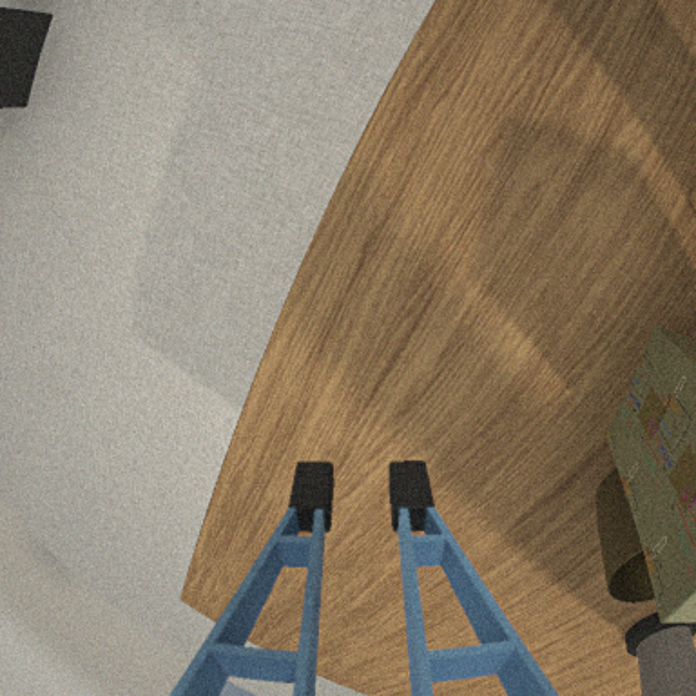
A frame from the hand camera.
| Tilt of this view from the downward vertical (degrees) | 30 |
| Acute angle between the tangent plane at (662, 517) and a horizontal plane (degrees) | 90 |
